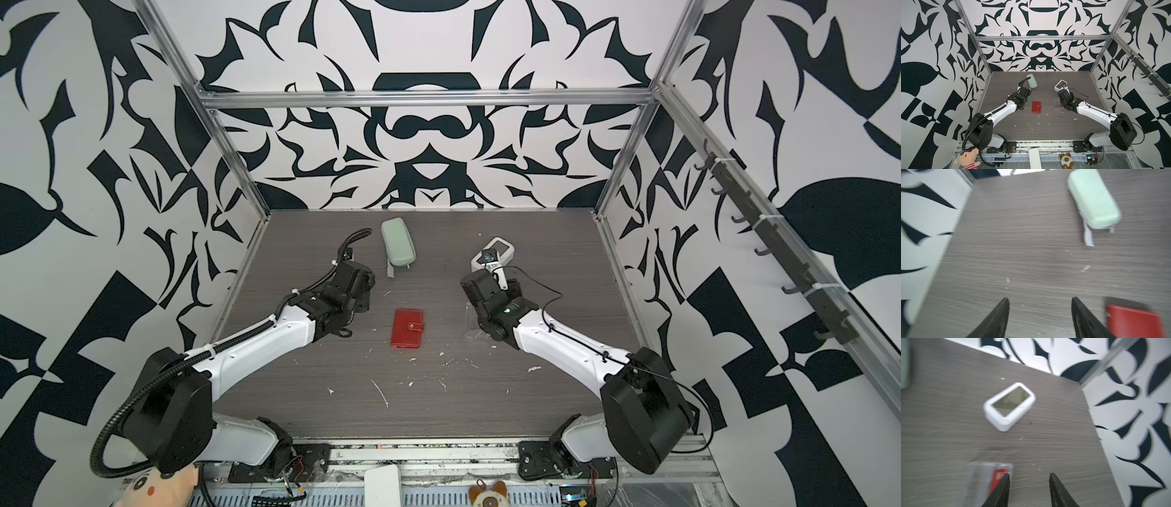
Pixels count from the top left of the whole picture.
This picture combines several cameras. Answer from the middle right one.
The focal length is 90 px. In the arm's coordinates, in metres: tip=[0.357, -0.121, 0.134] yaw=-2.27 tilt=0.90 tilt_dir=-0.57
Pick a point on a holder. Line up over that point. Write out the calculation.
Holder: at (1135, 322)
Where the gripper would land: (1046, 300)
Offset right in the picture ≈ 0.146 m
Offset up in the picture ≈ -0.031 m
Picture right, in the arm's axes = (cos(yaw), sin(yaw)) = (cos(-2.27), sin(-2.27)) = (-0.644, -0.765)
Picture up, in the arm's axes = (-sin(yaw), cos(yaw)) = (0.765, -0.644)
Move = offset right · picture right + offset up · picture up = 0.146 · (-0.644, -0.765) + (-0.031) · (0.765, -0.644) = (-0.118, -0.092) m
Target = tip + move = (0.357, -0.121) + (-0.118, -0.092) = (0.239, -0.213) m
Distance to move = √((-0.118)² + (-0.092)²) = 0.150 m
Lined up to begin with (within 0.02 m)? 0.150 ≥ 0.02, so no
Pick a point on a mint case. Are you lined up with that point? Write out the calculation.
Mint case: at (1094, 198)
Where the gripper would land: (1046, 300)
Offset right in the picture ≈ 0.121 m
Offset up in the picture ≈ 0.196 m
Picture right, in the arm's axes = (cos(yaw), sin(yaw)) = (cos(-2.27), sin(-2.27)) = (-0.644, -0.765)
Picture up, in the arm's axes = (-sin(yaw), cos(yaw)) = (0.765, -0.644)
Move = offset right · picture right + offset up · picture up = 0.121 · (-0.644, -0.765) + 0.196 · (0.765, -0.644) = (0.072, -0.219) m
Target = tip + move = (0.357, -0.121) + (0.072, -0.219) = (0.429, -0.340) m
Distance to move = √(0.072² + (-0.219)²) = 0.231 m
Lined up (within 0.02 m)? 0.231 ≥ 0.02, so no
